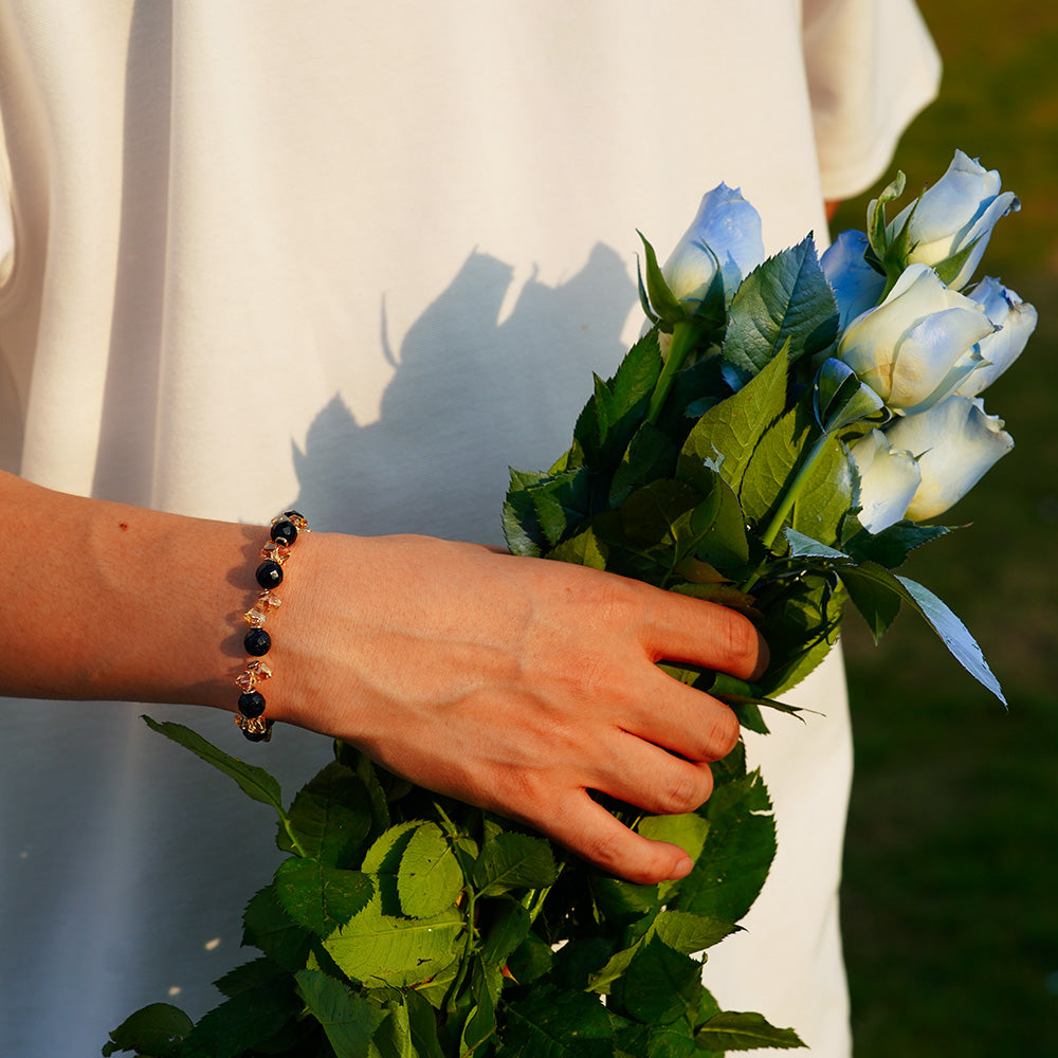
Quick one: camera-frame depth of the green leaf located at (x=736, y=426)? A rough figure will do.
44 centimeters

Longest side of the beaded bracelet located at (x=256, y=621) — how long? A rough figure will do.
6 centimeters

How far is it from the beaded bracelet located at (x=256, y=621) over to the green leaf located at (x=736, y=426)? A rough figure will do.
14 centimeters

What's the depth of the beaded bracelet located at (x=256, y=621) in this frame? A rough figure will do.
44 centimeters

